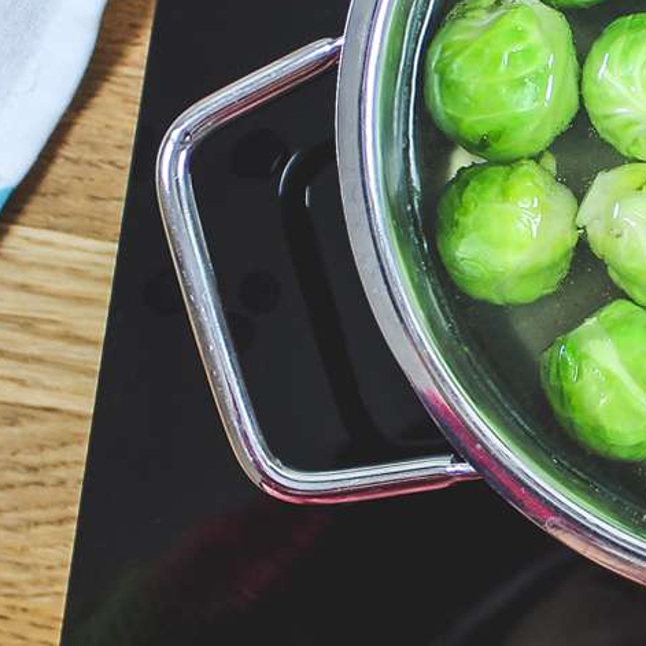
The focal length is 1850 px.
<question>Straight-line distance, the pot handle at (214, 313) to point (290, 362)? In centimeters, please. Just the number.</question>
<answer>4.5</answer>
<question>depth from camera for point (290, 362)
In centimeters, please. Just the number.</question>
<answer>41.8</answer>
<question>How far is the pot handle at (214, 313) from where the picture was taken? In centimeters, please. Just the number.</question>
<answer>37.7</answer>
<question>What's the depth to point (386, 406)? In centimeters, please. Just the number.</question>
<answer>41.7</answer>
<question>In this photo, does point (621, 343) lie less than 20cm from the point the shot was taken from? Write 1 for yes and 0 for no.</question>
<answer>0</answer>
